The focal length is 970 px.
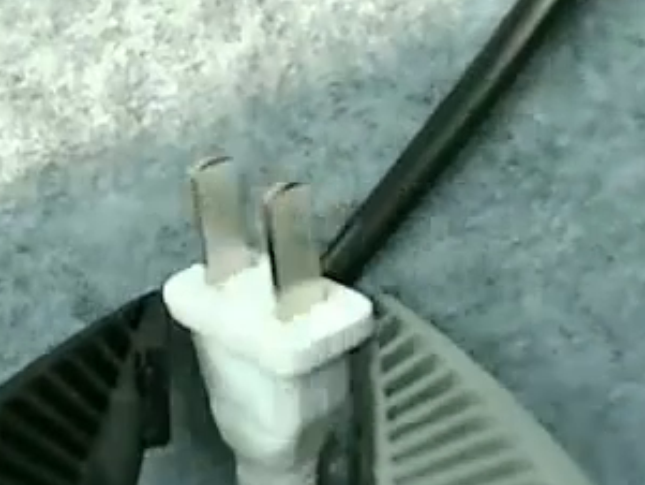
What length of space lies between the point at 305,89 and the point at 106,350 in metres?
0.041

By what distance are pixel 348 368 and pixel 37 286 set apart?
44 millimetres

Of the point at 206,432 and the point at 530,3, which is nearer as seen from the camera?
the point at 530,3

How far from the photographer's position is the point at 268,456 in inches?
4.55

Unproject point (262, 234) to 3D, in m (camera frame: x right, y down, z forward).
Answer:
(-0.008, -0.001, 0.127)

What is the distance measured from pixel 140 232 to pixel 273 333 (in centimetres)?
2.7

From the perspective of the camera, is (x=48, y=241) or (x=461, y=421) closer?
(x=461, y=421)

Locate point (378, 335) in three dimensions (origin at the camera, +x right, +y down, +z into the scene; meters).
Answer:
(0.006, 0.011, 0.116)

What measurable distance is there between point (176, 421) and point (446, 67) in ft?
0.198

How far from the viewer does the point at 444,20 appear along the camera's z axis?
0.119m

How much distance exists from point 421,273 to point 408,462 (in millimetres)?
34

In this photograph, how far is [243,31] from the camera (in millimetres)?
119

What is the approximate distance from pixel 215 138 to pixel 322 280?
23 mm

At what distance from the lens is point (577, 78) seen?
0.392 feet

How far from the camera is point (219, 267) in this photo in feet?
0.398

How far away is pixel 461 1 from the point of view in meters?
0.119

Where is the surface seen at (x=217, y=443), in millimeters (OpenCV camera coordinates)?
(-15, 28, 136)

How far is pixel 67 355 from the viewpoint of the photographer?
0.111 metres

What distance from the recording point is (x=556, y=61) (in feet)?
0.390

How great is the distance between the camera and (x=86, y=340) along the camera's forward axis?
0.375 feet
